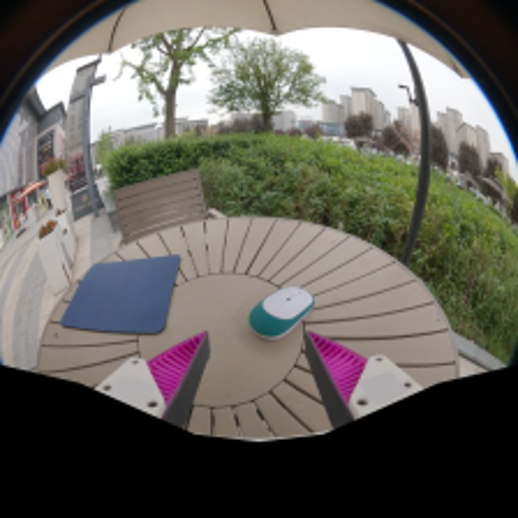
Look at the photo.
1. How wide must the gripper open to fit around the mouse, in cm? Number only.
5.3
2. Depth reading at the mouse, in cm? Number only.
24.7
